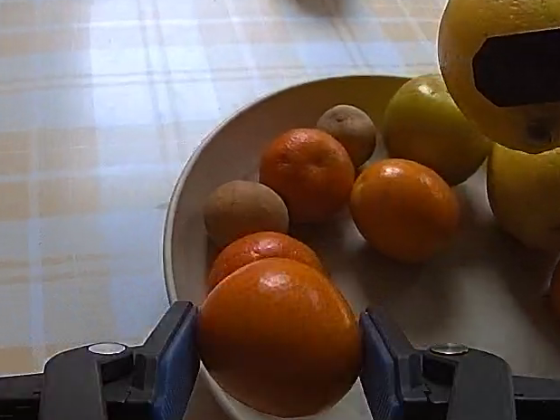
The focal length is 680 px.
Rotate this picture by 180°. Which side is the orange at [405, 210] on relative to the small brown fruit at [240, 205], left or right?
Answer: left
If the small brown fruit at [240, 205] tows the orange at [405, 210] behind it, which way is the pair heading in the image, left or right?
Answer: left
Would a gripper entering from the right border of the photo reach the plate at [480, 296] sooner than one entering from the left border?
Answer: yes
